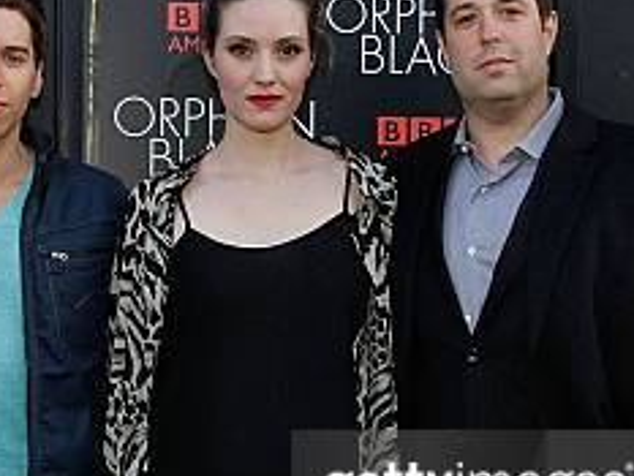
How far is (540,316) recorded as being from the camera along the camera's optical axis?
322cm

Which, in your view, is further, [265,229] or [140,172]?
[140,172]

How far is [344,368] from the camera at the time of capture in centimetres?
329

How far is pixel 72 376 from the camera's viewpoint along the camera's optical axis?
10.8 ft

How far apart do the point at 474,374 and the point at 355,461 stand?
0.32 m

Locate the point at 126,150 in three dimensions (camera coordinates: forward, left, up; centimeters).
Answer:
(452, 58, 26)

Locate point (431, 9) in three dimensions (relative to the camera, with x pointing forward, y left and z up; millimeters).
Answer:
(4736, -346, 702)

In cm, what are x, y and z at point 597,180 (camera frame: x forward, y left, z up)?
(331, -60, 12)

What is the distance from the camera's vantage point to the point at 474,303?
332 cm

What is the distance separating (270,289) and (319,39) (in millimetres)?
617

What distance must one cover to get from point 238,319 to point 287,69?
1.89 feet

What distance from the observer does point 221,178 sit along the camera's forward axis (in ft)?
11.3

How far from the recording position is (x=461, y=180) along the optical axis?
3.49 m

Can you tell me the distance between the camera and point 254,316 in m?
3.24

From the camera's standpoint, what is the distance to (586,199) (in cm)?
329

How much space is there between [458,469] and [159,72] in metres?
1.76

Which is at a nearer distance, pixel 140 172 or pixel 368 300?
pixel 368 300

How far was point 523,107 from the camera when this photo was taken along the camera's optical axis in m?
3.40

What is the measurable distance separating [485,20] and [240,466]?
43.4 inches

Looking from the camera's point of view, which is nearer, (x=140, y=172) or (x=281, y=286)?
(x=281, y=286)

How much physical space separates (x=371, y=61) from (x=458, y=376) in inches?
65.4
